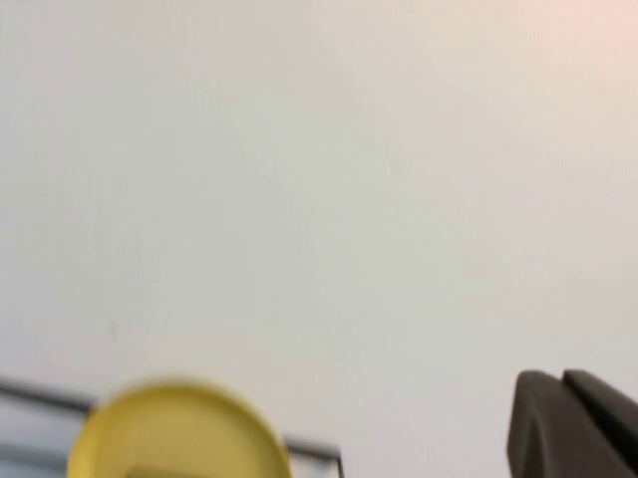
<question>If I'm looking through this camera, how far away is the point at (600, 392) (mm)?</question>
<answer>The point at (600, 392) sits about 102 mm away.</answer>
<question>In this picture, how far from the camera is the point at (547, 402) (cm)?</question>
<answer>It's roughly 9.8 cm from the lens.</answer>
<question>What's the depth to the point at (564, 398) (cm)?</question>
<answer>It's roughly 9.9 cm from the lens.</answer>
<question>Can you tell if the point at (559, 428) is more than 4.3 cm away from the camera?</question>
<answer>Yes</answer>
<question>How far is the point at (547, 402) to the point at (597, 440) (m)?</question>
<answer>0.011 m</answer>
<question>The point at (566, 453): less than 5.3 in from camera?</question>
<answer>Yes</answer>
